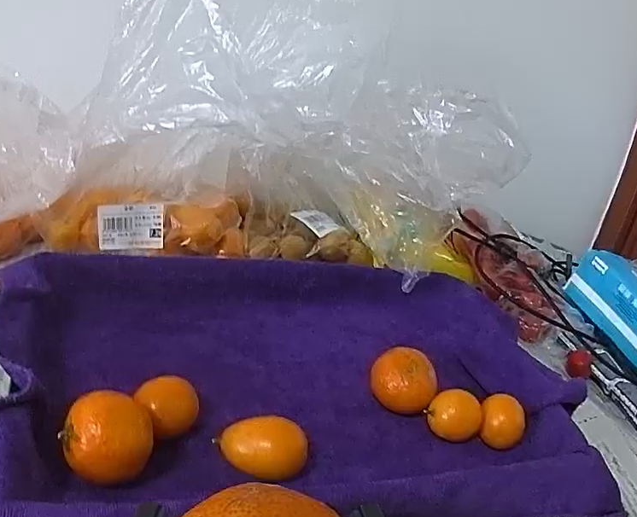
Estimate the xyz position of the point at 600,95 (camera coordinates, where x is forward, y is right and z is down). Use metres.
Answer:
(0.612, 0.377, -0.238)

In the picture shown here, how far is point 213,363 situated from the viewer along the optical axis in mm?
316

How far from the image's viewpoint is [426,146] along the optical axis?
0.29 metres

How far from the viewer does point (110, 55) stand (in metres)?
0.31

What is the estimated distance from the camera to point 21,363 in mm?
230

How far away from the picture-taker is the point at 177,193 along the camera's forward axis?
1.277 feet

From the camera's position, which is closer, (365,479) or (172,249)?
(365,479)

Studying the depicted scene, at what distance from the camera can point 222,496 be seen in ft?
0.32

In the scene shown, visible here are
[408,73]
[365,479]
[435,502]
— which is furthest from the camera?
[408,73]

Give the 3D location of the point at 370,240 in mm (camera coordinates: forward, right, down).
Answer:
(427, 42, -16)

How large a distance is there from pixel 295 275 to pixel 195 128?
0.15 meters

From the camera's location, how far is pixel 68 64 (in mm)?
426

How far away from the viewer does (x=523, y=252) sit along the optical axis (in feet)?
1.71

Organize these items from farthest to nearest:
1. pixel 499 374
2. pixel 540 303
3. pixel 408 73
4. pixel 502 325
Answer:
pixel 408 73
pixel 540 303
pixel 502 325
pixel 499 374

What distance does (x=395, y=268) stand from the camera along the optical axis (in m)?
0.41

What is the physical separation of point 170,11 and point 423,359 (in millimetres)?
258

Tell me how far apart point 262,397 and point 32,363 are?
0.13 m

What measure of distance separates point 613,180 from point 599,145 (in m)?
0.07

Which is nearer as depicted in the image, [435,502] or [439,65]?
[435,502]

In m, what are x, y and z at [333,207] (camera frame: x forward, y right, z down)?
(0.443, 0.013, -0.043)

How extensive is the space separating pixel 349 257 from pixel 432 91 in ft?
0.63

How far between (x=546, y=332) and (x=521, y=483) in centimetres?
23.2
